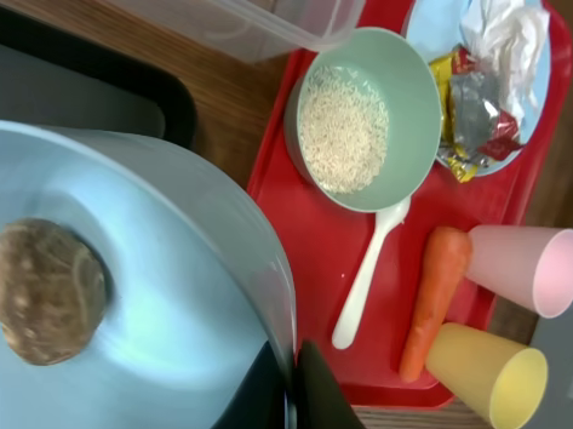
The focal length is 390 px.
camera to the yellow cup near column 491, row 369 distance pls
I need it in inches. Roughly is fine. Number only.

13

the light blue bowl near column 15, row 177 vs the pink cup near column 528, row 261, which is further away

pink cup

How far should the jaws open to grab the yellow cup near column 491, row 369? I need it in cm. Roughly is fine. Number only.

6

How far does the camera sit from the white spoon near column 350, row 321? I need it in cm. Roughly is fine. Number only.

33

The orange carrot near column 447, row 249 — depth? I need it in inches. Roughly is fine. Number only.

13

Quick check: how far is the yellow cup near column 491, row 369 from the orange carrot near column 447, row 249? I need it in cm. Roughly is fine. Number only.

10

